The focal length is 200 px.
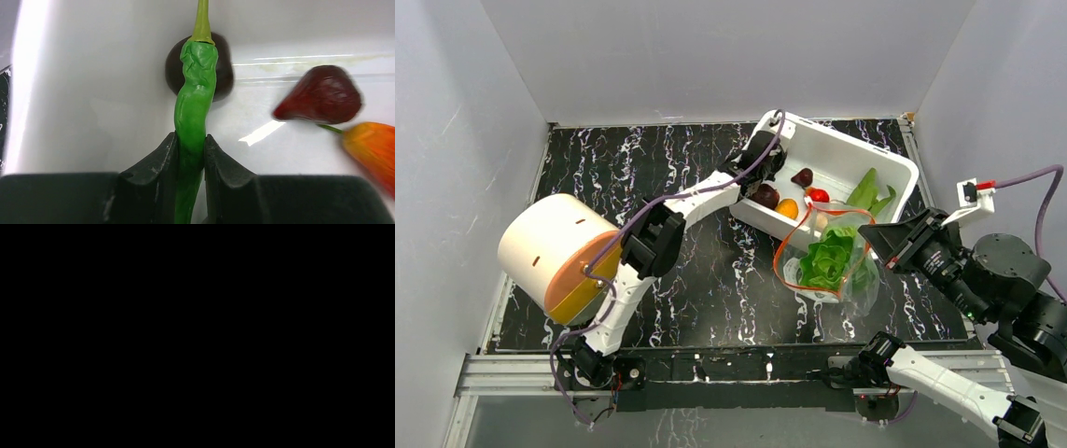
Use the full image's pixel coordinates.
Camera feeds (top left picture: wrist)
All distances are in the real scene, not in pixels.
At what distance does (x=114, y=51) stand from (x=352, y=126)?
20.1 cm

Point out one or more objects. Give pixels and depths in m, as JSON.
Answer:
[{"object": "long green pod", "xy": [196, 89], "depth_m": 0.121}, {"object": "dark purple round", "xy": [225, 69], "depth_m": 0.165}]

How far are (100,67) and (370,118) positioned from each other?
0.712 feet

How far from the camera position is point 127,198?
0.04 meters

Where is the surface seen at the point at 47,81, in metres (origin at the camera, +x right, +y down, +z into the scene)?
(-0.063, -0.014, 0.086)

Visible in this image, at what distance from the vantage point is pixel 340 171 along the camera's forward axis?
170 millimetres

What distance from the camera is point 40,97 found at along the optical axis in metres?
0.08

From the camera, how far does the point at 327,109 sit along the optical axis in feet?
0.49

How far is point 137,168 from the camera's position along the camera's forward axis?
3.35 inches

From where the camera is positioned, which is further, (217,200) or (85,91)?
(85,91)

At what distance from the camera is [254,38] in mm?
184

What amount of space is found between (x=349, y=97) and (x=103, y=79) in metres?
0.17

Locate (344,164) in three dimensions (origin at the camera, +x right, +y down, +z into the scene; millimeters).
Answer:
(129, 43, 171)

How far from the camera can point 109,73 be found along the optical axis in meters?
0.12

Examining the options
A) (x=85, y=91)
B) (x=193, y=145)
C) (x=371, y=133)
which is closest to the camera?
(x=85, y=91)

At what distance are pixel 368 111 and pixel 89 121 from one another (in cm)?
21.9

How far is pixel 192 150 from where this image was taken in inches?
4.95

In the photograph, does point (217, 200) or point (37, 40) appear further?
point (37, 40)
